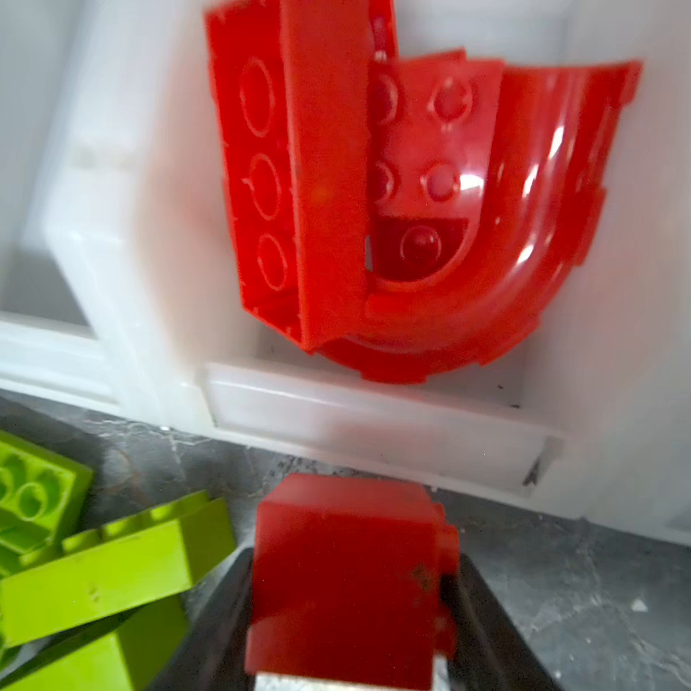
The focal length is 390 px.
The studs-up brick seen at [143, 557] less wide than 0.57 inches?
no

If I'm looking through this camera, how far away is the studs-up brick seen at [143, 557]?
11.7 centimetres.

